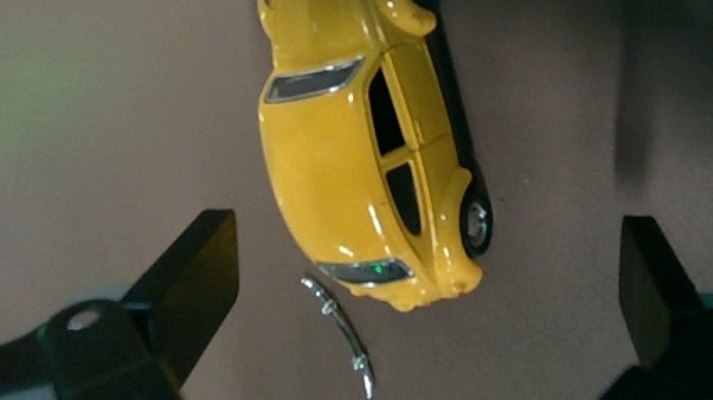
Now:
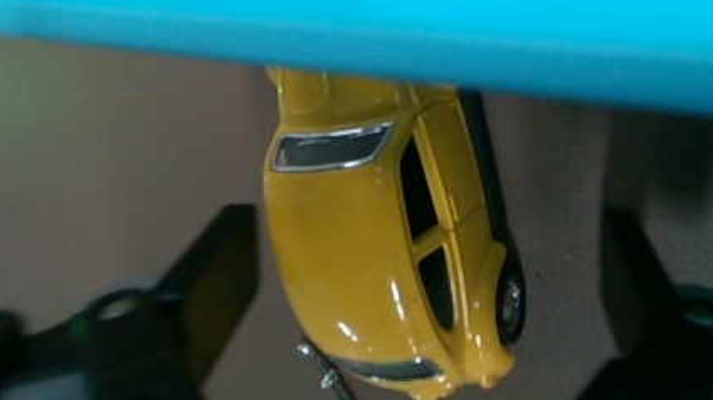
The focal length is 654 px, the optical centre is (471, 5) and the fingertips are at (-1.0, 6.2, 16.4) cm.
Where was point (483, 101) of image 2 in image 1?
[450, 49]
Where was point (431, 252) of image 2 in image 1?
[398, 165]
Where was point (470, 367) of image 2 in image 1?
[439, 273]
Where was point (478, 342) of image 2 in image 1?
[446, 252]
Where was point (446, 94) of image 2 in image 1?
[414, 38]
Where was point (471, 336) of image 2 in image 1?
[438, 245]
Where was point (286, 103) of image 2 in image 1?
[278, 52]
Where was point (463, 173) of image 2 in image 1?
[428, 105]
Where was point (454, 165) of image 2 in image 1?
[420, 97]
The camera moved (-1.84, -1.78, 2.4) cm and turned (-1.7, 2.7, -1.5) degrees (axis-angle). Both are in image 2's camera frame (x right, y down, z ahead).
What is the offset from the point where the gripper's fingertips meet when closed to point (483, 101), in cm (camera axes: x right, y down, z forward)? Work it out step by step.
Same point in image 1: (450, 49)
Lens distortion: small
Without the rotation = (450, 49) rotated by (1.7, -2.7, 1.5) degrees = (418, 29)
Parallax in y = 29 − 101 = -72 px
Pixels from centre = 29 − 5 = 24 px
Depth = (focal length × move down − pixels from centre × move ahead) ÷ parallax = (654 × (-1.78) − 24 × 2.4) ÷ (-72) = (-1164.12 − 57.6) ÷ (-72) = -1221.72 ÷ (-72) = 17.0 cm
Right of the camera = (x − centre x) × depth ÷ focal length = (483 − 471) × 17.0 ÷ 654 = 0.3 cm
Down from the camera = (y − centre y) × depth ÷ focal length = (101 − 5) × 17.0 ÷ 654 = 2.5 cm
Offset = (right, down, depth) − fingertips = (0.3, 2.5, 17.0) − (-1.0, 6.2, 16.4) = (1.3, -3.7, 0.6) cm
Between the fingers? no
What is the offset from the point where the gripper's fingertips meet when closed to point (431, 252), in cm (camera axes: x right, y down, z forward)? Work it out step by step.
Same point in image 1: (398, 165)
Lens distortion: small
Without the rotation = (398, 165) rotated by (1.7, -2.7, 1.5) degrees = (363, 143)
Parallax in y = 143 − 252 = -109 px
Pixels from centre = 143 − 5 = 138 px
Depth = (focal length × move down − pixels from centre × move ahead) ÷ parallax = (654 × (-1.78) − 138 × 2.4) ÷ (-109) = (-1164.12 − 331.2) ÷ (-109) = -1495.32 ÷ (-109) = 13.7 cm
Right of the camera = (x − centre x) × depth ÷ focal length = (431 − 471) × 13.7 ÷ 654 = -0.8 cm
Down from the camera = (y − centre y) × depth ÷ focal length = (252 − 5) × 13.7 ÷ 654 = 5.2 cm
Offset = (right, down, depth) − fingertips = (-0.8, 5.2, 13.7) − (-1.0, 6.2, 16.4) = (0.2, -1.0, -2.7) cm
Between the fingers? maybe
